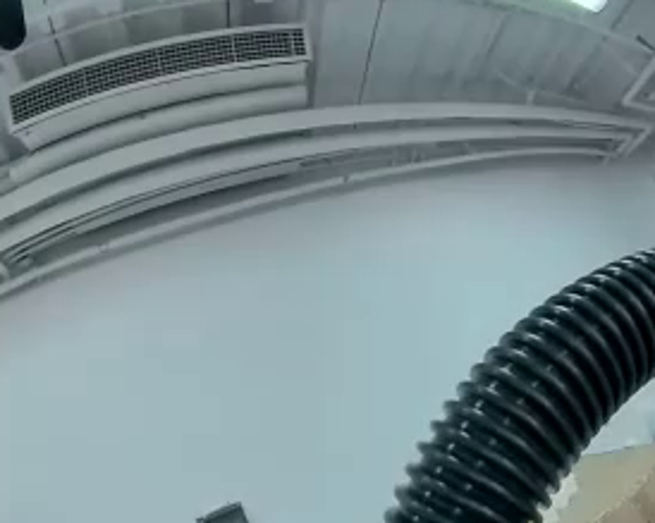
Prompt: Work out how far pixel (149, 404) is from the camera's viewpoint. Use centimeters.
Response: Around 153.7 centimeters.

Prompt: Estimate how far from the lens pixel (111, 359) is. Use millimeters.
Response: That's 1655 millimeters.

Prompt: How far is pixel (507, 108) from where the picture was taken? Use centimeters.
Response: Roughly 214.9 centimeters from the viewpoint.

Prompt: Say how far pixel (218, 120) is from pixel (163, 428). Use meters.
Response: Straight line: 1.402 meters.

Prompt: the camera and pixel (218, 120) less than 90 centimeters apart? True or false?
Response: False.

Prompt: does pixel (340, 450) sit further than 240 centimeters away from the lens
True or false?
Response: False.

